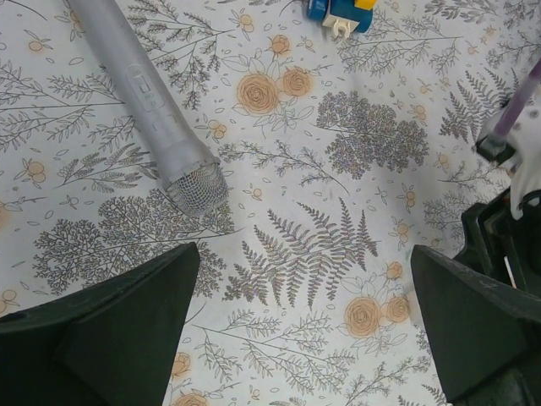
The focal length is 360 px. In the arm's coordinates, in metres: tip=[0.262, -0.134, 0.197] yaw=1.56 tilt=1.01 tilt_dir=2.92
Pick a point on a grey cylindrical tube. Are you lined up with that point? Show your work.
Grey cylindrical tube: pixel (151, 93)
Going straight down, the gripper lands at: (237, 248)
Offset right in the picture: about -0.074 m
Offset up in the picture: about 0.118 m
Picture right, in the arm's axes = (cos(yaw), sin(yaw)) = (cos(1.56), sin(1.56)) = (0.011, 1.000)
Picture up, in the arm's axes = (-sin(yaw), cos(yaw)) = (-1.000, 0.011)
Move = offset right * picture right + offset up * picture up = -0.074 * (0.011, 1.000) + 0.118 * (-1.000, 0.011) = (-0.119, -0.073) m
Target = tip + move = (0.262, -0.134) + (-0.119, -0.073) = (0.143, -0.207) m
Distance to move = sqrt((-0.119)^2 + (-0.073)^2) = 0.140 m
Lined up (within 0.02 m)? 0.140 >= 0.02, so no
